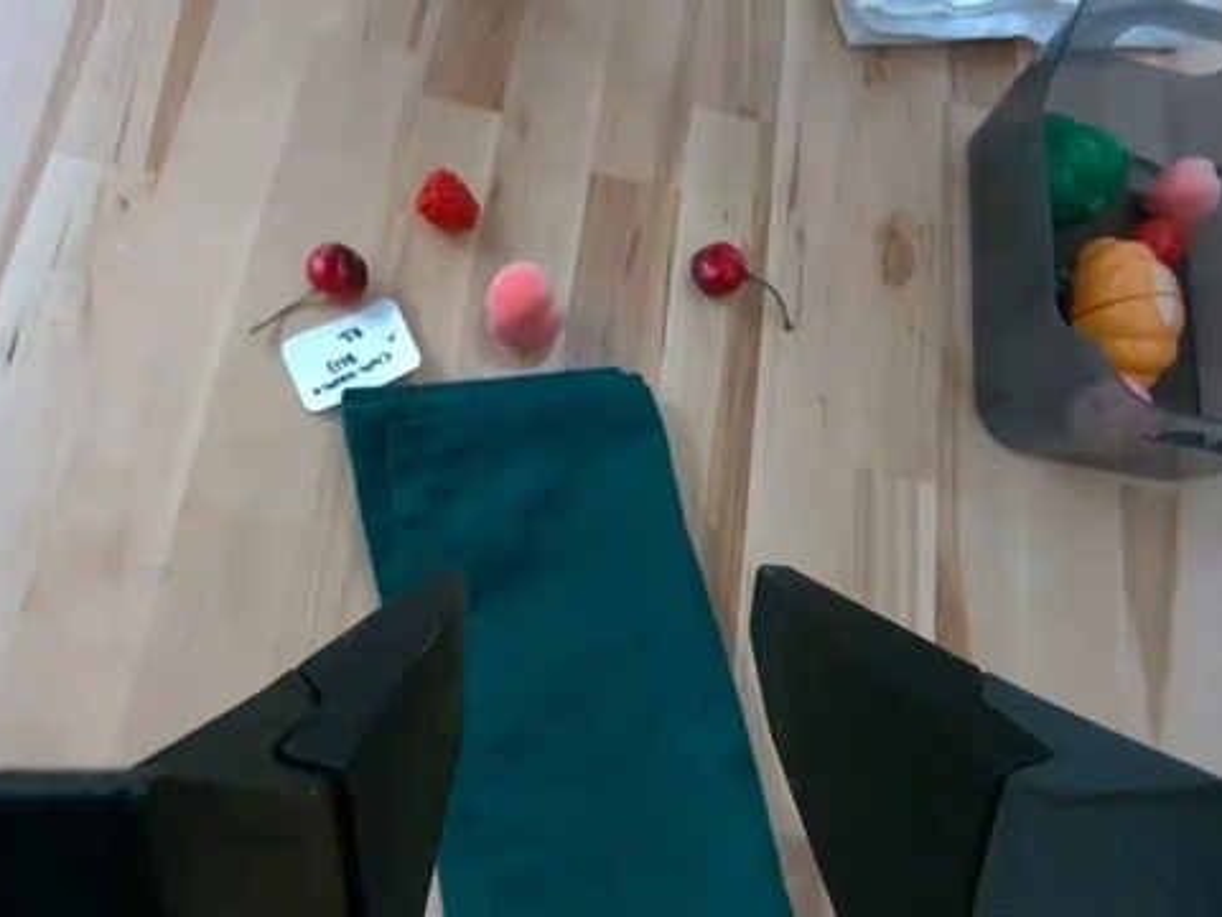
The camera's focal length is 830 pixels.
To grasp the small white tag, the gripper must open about 29 mm.
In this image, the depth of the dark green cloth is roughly 325 mm.
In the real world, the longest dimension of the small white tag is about 50 mm.
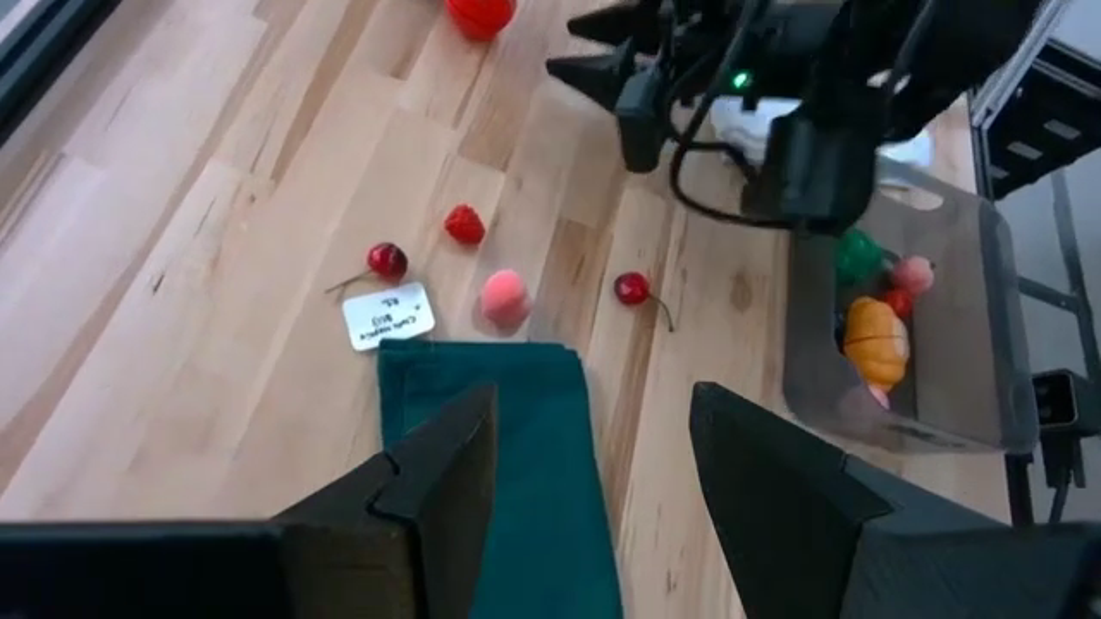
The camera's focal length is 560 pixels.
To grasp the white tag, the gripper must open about 31 mm.
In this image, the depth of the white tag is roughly 342 mm.
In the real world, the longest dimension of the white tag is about 49 mm.
